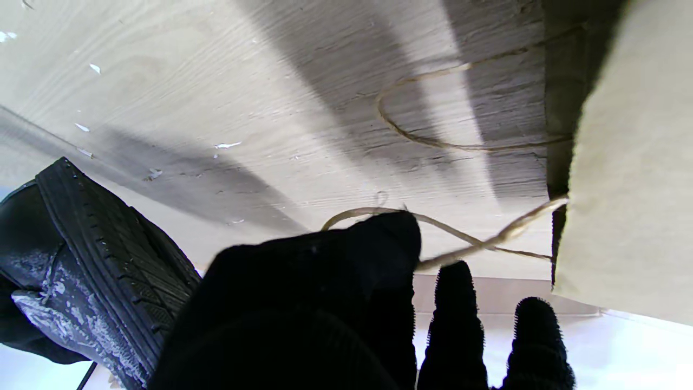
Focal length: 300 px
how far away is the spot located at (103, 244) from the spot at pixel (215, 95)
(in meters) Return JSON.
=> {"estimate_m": 0.131}
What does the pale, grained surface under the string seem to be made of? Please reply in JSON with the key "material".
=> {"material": "wood"}
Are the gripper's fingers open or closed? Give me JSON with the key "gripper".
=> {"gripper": "open"}
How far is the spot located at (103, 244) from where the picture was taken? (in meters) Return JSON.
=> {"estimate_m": 0.204}
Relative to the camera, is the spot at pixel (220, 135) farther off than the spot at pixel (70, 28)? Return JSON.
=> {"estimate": true}
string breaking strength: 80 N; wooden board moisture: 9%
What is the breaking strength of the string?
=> The string's breaking strength is 80 N.
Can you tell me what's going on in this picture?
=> Black gripper fingers are by a tan string on a pale wooden surface, with a scuffed dark shoe on the left and a tan, paper-like sheet or panel on the right.
